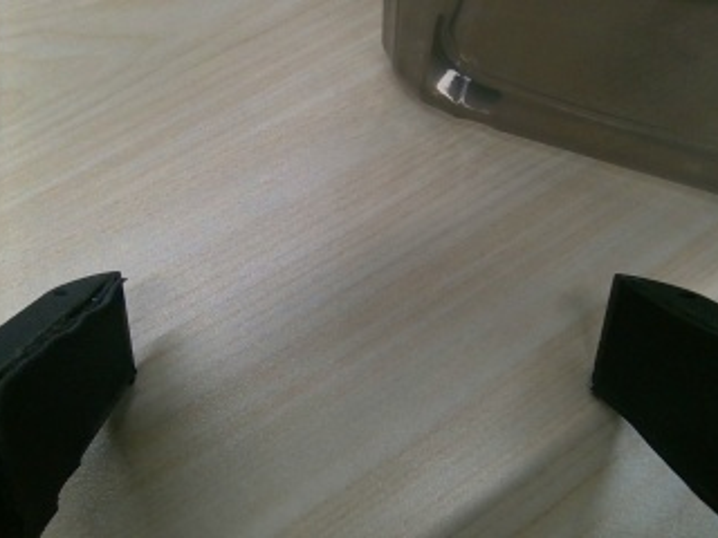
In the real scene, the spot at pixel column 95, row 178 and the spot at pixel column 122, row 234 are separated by 0.02 m, point to point.
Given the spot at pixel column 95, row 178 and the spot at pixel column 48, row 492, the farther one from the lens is the spot at pixel column 95, row 178.
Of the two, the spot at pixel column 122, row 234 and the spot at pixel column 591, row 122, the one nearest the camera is the spot at pixel column 122, row 234.
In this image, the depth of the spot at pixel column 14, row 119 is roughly 0.12 m.
